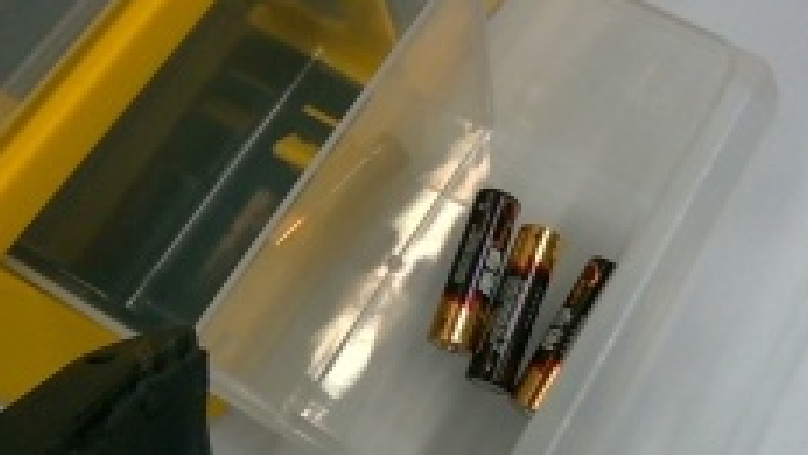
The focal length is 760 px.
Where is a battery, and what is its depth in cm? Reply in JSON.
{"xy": [463, 320], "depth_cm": 21.8}
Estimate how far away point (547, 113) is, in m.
0.224
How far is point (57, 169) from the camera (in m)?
0.151
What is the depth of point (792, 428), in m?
0.234
